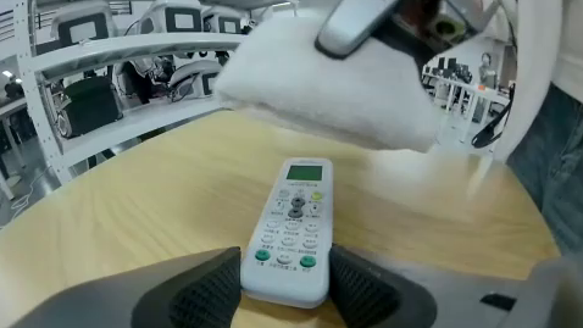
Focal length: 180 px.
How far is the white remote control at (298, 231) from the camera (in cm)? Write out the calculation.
True span ~ 4.4 cm
Opposite edges: (256, 228), (332, 234)
Apparent span = sqrt((332 - 256)**2 + (234 - 228)**2) = 76 px
Depth = focal length * true span / apparent span = 180 * 4.4 / 76 = 10.4 cm
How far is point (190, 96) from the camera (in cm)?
109.6
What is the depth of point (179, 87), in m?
1.06
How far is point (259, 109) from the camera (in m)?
0.12
